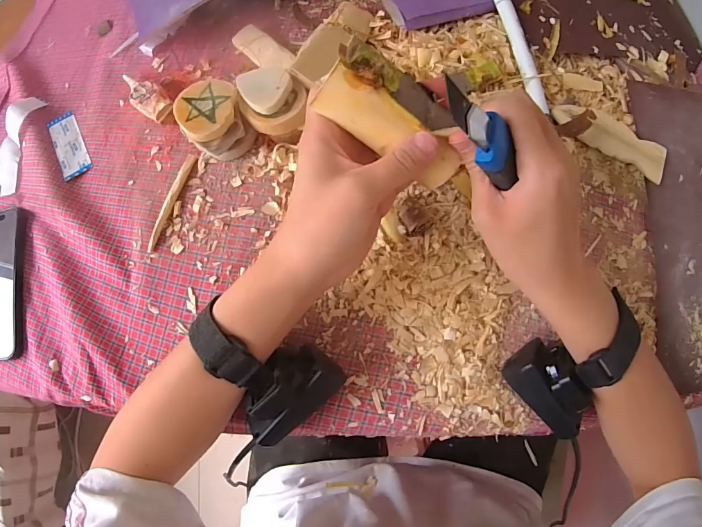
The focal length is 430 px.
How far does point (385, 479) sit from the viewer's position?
41.4 centimetres

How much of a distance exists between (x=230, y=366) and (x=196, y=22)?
1.120 feet

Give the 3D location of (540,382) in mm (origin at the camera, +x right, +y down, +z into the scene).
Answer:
(123, 73, 246)

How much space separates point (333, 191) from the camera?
0.214m

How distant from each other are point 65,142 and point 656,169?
53.9 centimetres

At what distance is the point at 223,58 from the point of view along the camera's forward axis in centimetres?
34.8

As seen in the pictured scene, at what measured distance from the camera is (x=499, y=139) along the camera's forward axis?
194 millimetres

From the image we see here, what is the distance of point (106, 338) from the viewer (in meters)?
0.292

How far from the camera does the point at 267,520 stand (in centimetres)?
39.4

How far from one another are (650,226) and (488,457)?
30.0cm

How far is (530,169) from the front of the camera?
7.75 inches

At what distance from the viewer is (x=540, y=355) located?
253 mm

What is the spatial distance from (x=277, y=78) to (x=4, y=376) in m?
0.366

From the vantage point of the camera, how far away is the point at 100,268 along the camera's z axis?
1.022 ft

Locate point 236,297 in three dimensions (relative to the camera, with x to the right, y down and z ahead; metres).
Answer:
(-0.064, 0.019, 0.232)

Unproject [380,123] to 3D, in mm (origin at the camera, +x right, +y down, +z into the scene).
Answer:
(17, -74, 219)
